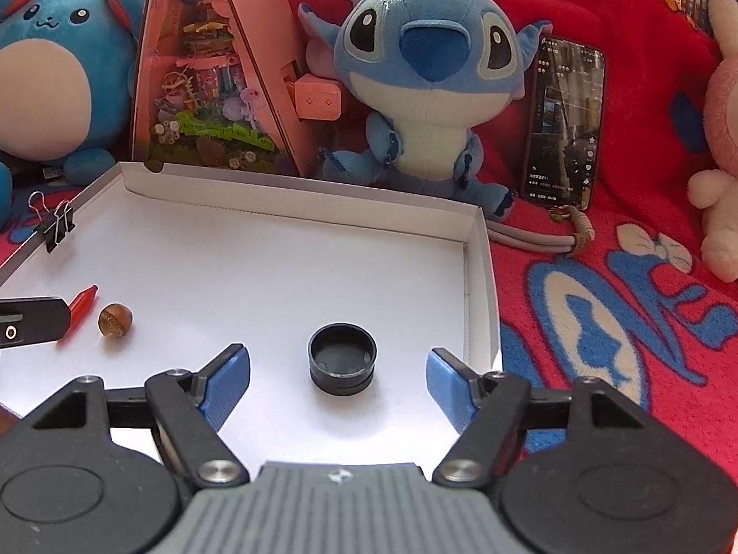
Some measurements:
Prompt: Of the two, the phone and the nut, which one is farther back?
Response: phone

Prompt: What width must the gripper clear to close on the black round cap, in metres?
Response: 0.034

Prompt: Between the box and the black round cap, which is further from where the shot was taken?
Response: box

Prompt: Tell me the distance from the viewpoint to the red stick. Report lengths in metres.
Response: 0.221

